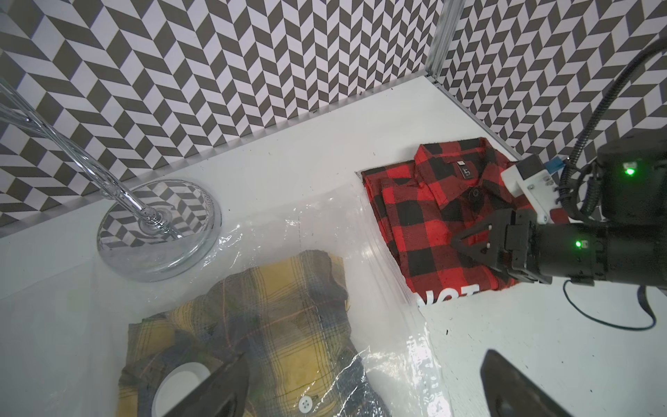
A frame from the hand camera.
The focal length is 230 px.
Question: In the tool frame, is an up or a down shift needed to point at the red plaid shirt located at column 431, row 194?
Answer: Down

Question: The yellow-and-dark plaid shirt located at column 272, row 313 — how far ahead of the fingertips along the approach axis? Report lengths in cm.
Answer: 11.1 centimeters

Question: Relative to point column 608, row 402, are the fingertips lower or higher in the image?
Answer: Higher

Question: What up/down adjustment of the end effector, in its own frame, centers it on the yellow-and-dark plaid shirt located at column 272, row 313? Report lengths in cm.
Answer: Down by 10.4 centimeters

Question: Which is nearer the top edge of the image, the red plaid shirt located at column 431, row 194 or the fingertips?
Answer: The red plaid shirt located at column 431, row 194

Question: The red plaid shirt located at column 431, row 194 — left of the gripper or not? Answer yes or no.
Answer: No

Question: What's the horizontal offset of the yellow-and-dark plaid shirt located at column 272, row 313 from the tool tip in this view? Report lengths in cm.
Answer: Left by 7.6 centimeters

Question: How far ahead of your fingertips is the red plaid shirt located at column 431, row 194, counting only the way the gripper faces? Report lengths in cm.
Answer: 30.5 centimeters

